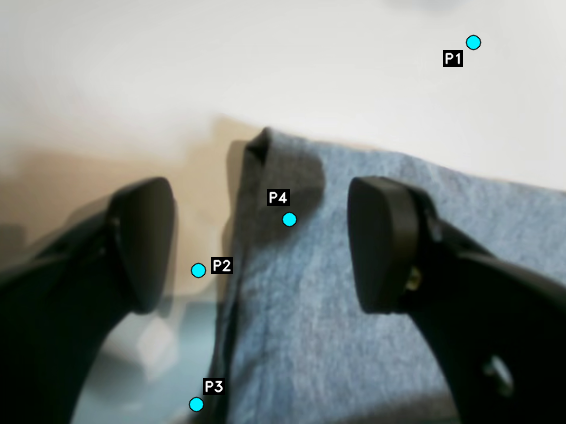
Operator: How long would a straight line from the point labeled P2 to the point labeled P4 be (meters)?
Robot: around 0.042 meters
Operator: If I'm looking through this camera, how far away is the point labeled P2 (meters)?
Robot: around 0.125 meters
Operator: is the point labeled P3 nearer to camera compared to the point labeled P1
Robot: yes
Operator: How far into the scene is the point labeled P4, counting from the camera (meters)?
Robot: around 0.135 meters
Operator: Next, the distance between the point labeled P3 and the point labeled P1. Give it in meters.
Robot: around 0.224 meters
